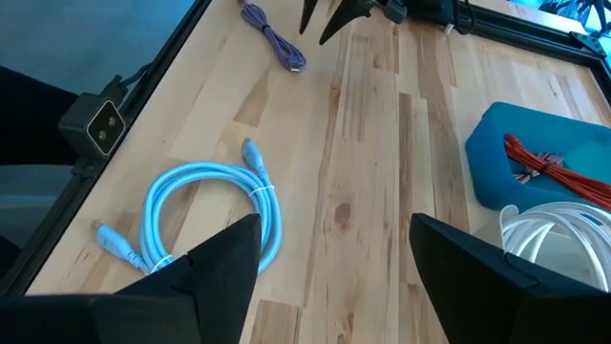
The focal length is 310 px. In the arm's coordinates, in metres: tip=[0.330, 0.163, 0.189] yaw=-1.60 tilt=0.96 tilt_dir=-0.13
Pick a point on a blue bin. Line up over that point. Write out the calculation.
Blue bin: pixel (548, 133)
Going straight down, the gripper lands at: (291, 318)
Offset right in the image ≈ 0.333 m
Offset up in the image ≈ 0.231 m
Image right, in the arm's axes = (cos(yaw), sin(yaw)) = (cos(-1.60), sin(-1.60)) = (-0.029, -1.000)
Image up, in the arm's axes = (-sin(yaw), cos(yaw)) = (1.000, -0.029)
Move = offset right · image right + offset up · image up = 0.333 · (-0.029, -1.000) + 0.231 · (1.000, -0.029) = (0.221, -0.340) m
Goal = tip + move = (0.330, 0.163) + (0.221, -0.340) = (0.551, -0.177) m
Length of the move = √(0.221² + (-0.340)²) = 0.406 m
Already lined up (within 0.02 m)? 0.406 ≥ 0.02, so no
